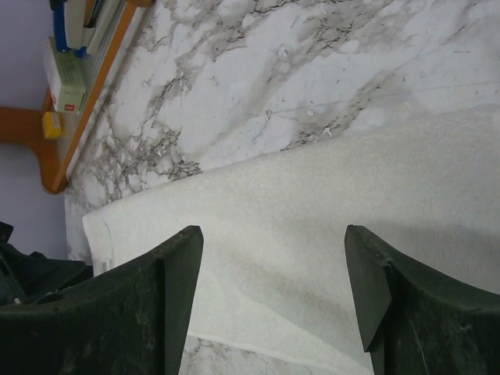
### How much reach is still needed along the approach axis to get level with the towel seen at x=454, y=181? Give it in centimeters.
roughly 1.8 cm

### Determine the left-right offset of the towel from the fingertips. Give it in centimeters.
8.1 cm right

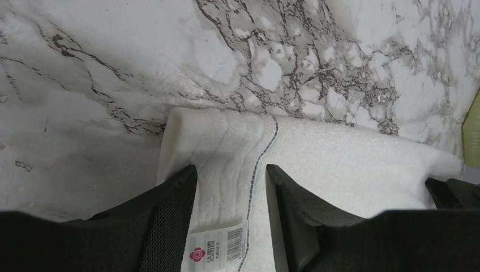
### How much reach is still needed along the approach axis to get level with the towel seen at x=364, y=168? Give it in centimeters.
roughly 6.9 cm

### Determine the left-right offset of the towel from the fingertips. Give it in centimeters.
14.7 cm right

